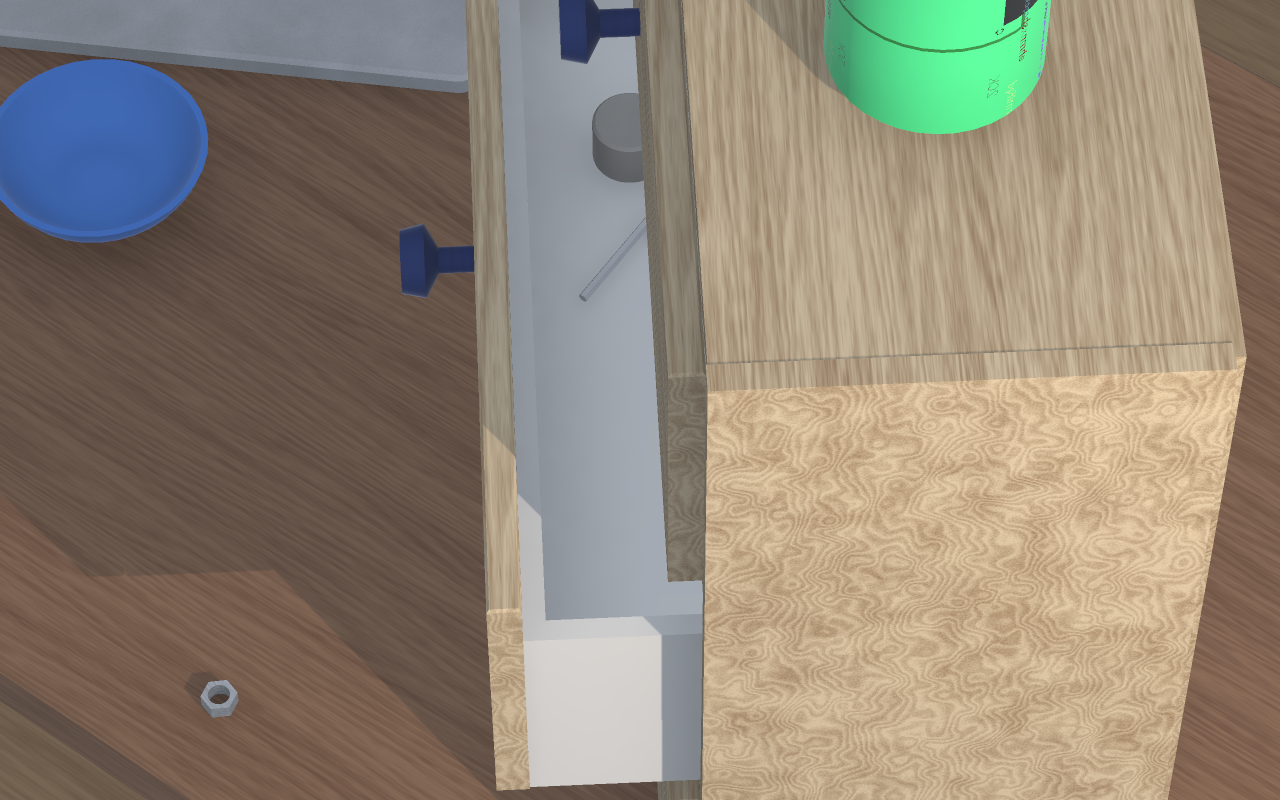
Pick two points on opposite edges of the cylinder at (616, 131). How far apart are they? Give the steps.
Actual span: about 3.4 cm
Edges: (614, 95), (619, 181)
Span in the image = sqrt((619 - 614)^2 + (181 - 95)^2) = 86 px
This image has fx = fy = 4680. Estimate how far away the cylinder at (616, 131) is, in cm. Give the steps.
Depth = focal length * actual span / span in the image = 4680 * 3.4 / 86 = 185.0 cm
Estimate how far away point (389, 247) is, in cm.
200.6
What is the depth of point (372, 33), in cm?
205.8
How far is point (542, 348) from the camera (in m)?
1.794
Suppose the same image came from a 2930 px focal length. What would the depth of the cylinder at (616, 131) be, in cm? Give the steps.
Depth = focal length * actual span / span in the image = 2930 * 3.4 / 86 = 115.8 cm
